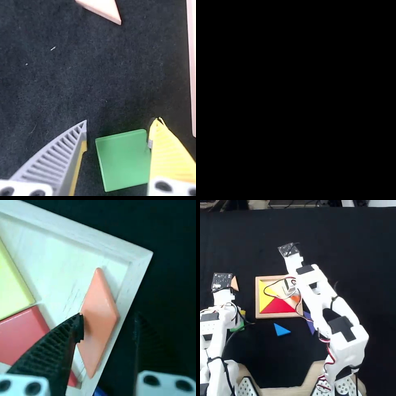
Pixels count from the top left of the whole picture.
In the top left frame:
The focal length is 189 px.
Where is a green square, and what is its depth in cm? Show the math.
Location: (122, 158)
Edges: (119, 133), (130, 186)
Span in pixels = √((130 - 119)² + (186 - 133)²) = 54 px
Real span ≈ 3.5 cm
Distance = focal length × real span / span in pixels = 189 × 3.5 / 54 = 12.2 cm
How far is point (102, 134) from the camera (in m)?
0.135
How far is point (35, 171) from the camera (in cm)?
8.3
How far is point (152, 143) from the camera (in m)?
0.109
